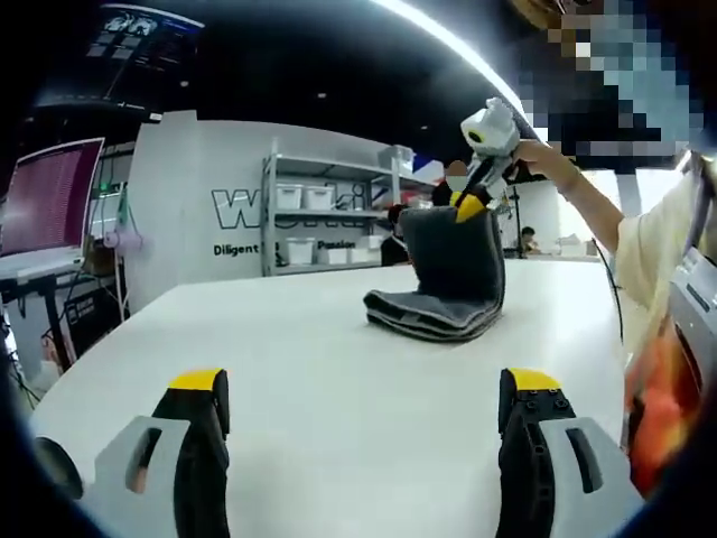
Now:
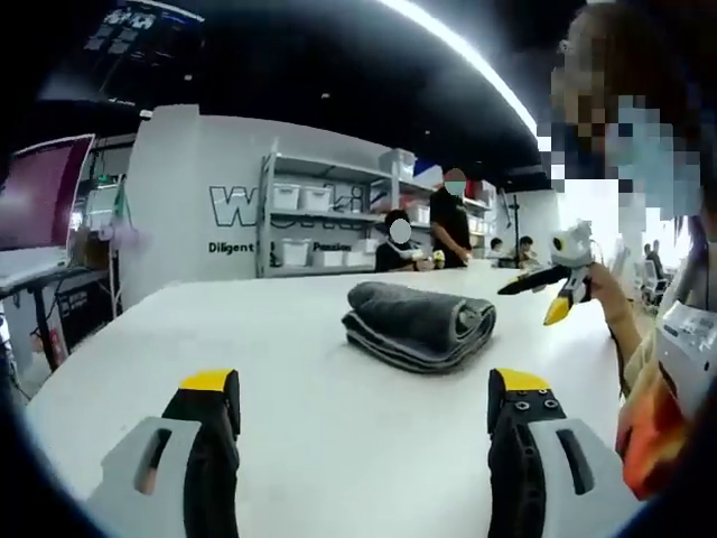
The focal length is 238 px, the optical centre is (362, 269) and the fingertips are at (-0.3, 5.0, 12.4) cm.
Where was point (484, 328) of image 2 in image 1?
[494, 312]
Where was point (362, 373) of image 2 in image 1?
[370, 361]
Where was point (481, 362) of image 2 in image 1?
[491, 341]
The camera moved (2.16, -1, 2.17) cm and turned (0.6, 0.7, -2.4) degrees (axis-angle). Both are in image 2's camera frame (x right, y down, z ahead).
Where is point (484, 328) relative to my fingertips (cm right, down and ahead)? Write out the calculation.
In image 1: (494, 312)
Lens distortion: too large to triangulate
Depth ≈ 30.2 cm
Right of the camera ≈ 17.6 cm
Down from the camera ≈ 8.6 cm
From the fingertips = (right, down, depth) − fingertips = (17.6, 8.6, 30.2) − (-0.3, 5.0, 12.4) = (17.9, 3.6, 17.8) cm
Between the fingers? no
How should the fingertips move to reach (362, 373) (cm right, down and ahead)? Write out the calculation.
In image 1: (370, 361)
Lens distortion: too large to triangulate
Depth ≈ 24.9 cm
Right of the camera ≈ 0.0 cm
Down from the camera ≈ 11.7 cm
From the fingertips = (right, down, depth) − fingertips = (0.0, 11.7, 24.9) − (-0.3, 5.0, 12.4) = (0.3, 6.7, 12.5) cm
Between the fingers? no
